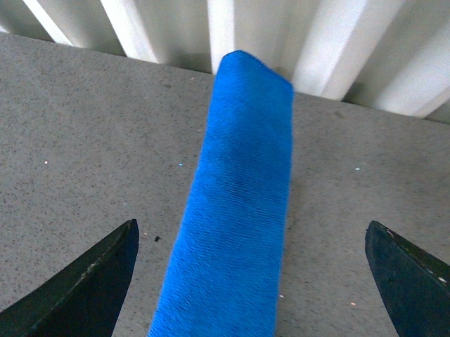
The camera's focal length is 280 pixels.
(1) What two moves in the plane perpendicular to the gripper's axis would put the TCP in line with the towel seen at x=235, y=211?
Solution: It's 0.1 cm right and 8.5 cm down in the gripper's frame.
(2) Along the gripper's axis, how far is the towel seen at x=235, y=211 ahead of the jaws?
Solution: Still 12.0 cm.
